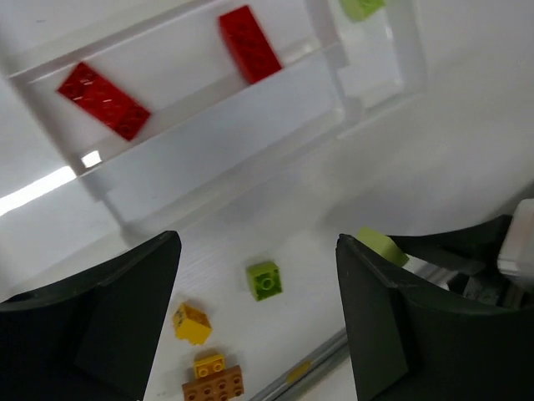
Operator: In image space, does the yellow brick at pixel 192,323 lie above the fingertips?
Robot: No.
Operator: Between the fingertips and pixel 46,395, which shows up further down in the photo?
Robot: Pixel 46,395 is further down in the photo.
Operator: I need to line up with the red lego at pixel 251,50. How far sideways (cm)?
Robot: The horizontal offset in the image from the tool tip to the red lego at pixel 251,50 is 1.0 centimeters left.
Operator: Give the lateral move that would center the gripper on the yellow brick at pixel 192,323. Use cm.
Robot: The lateral offset of the yellow brick at pixel 192,323 from the gripper fingertips is 6.7 centimeters left.
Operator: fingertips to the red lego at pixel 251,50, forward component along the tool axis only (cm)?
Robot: Counting only the direction the gripper points, the red lego at pixel 251,50 is ahead of the jaw tips by 20.7 centimeters.
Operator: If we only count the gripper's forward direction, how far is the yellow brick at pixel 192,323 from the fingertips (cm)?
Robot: In the pointing direction, the distance still to close between the jaws and the yellow brick at pixel 192,323 is 3.0 centimeters.
